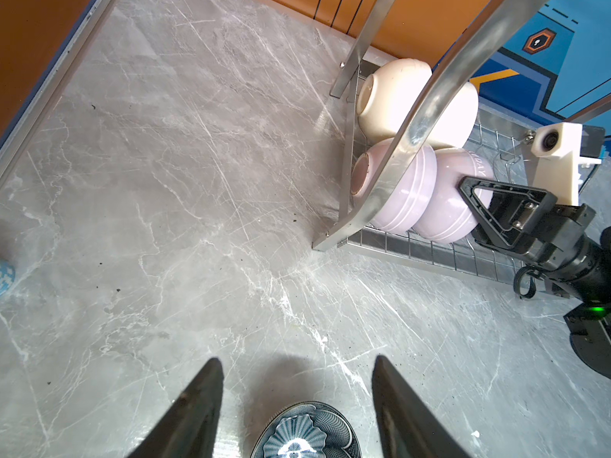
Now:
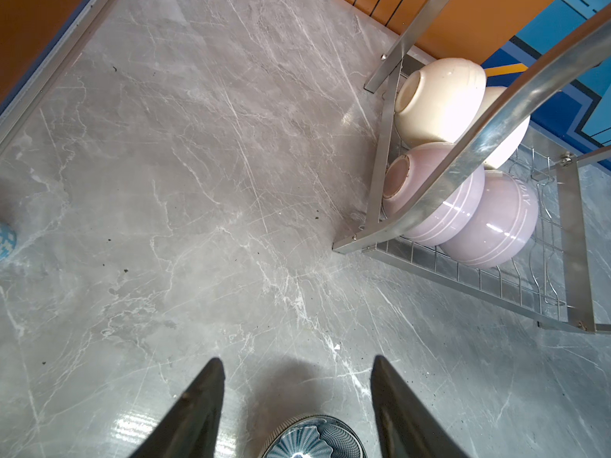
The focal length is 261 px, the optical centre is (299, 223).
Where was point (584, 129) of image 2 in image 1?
[548, 106]
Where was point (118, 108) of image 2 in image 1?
[99, 142]
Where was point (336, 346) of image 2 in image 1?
[323, 339]
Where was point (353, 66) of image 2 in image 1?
[318, 75]
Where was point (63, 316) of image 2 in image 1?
[63, 338]
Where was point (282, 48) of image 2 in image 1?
[248, 68]
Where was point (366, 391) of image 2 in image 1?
[356, 378]
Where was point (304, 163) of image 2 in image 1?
[278, 172]
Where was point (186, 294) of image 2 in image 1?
[176, 306]
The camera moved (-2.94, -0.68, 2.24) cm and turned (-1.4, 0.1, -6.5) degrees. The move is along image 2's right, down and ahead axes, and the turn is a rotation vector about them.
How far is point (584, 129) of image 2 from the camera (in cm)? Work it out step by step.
Same point in image 1: (548, 106)
Lens distortion: small, but non-square pixels can throw off triangulation
Depth ≈ 56.8 cm
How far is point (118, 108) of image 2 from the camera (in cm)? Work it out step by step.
Same point in image 1: (99, 142)
Lens distortion: small, but non-square pixels can throw off triangulation
Depth ≈ 30.1 cm
